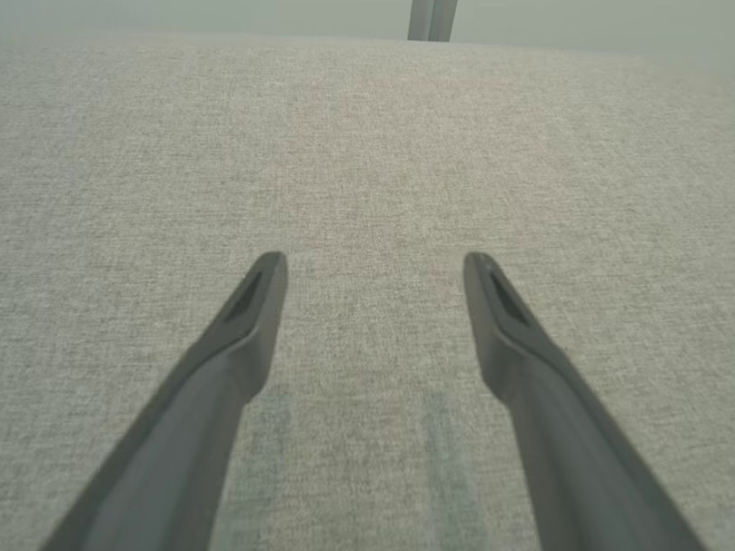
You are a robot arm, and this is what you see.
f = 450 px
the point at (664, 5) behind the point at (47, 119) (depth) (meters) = 0.430
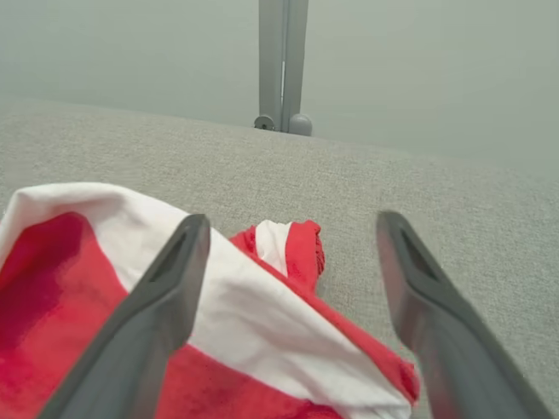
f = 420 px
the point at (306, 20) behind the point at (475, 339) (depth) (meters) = 0.551
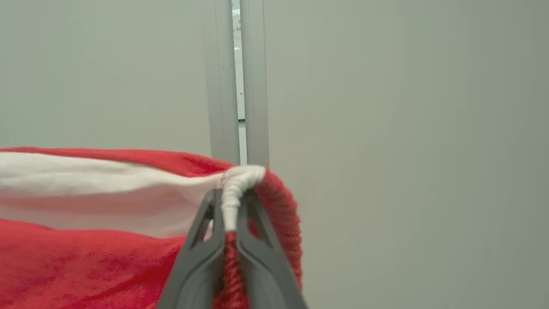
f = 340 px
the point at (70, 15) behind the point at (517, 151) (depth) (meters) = 0.085
